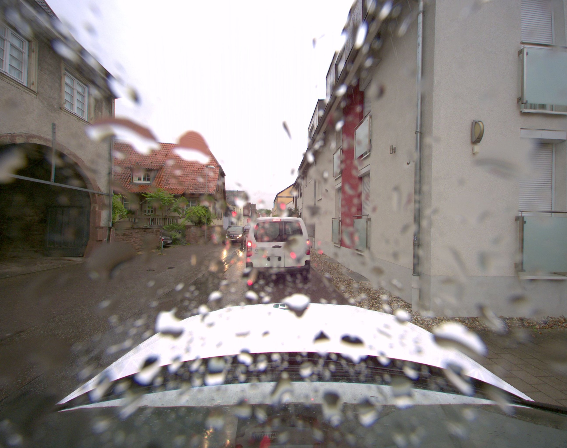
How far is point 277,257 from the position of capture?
554 centimetres

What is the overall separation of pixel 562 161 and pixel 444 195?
7.52 feet

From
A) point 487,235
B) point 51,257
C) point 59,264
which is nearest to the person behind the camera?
point 487,235

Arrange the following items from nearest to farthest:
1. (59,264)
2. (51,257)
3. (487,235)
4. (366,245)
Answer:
(487,235)
(366,245)
(59,264)
(51,257)

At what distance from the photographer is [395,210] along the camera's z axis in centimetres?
471

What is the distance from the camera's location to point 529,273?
3849 mm

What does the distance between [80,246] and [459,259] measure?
39.0 feet

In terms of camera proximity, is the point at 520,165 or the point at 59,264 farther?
the point at 59,264

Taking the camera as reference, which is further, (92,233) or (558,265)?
(92,233)

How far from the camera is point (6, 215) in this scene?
8.05 metres

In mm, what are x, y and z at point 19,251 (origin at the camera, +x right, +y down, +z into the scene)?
(-10226, 1066, 8082)

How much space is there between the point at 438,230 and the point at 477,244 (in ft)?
2.59

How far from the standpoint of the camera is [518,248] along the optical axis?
3.68 m

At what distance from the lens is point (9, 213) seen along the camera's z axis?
8.07 meters

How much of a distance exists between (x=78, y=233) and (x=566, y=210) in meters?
13.9

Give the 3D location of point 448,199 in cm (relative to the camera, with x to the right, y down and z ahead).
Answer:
(284, -40, 373)

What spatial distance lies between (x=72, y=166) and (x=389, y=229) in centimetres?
1089

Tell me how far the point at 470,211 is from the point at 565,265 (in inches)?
78.1

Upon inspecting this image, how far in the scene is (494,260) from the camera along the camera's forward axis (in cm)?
374

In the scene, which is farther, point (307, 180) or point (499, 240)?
point (307, 180)

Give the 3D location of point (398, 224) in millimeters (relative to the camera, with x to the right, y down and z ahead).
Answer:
(2406, 45, 4583)

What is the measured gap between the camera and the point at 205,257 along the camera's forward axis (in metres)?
10.2

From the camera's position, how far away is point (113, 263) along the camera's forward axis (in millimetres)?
7699
